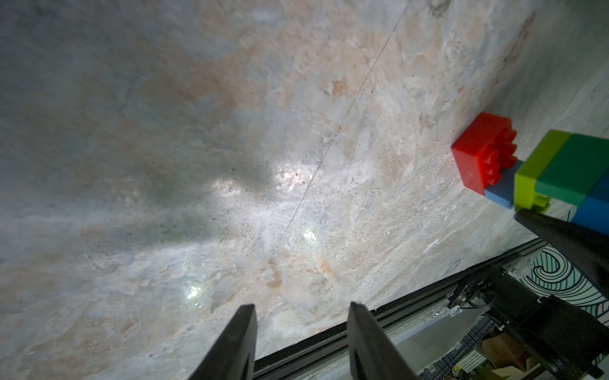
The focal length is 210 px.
What's the camera's distance to the spot at (329, 235)?
[A] 265 mm [B] 150 mm
[B] 150 mm
Depth estimate for the spot at (520, 318), please.
[A] 344 mm [B] 623 mm
[A] 344 mm
Straight-line distance, the spot at (329, 235) to the spot at (126, 217)?
[A] 24 mm [B] 113 mm [C] 52 mm [D] 244 mm
[B] 113 mm
How far is the spot at (365, 205) from me, looking through this camera?
[A] 152 mm [B] 321 mm
[A] 152 mm
depth from camera for the spot at (126, 217)
[A] 88 mm [B] 44 mm [C] 174 mm
[A] 88 mm
closer one? the spot at (306, 134) / the spot at (448, 278)
[A] the spot at (306, 134) [B] the spot at (448, 278)
[A] the spot at (306, 134)
How far back from the lens is the spot at (292, 206)?
[A] 462 mm [B] 297 mm [C] 123 mm [D] 191 mm
[C] 123 mm
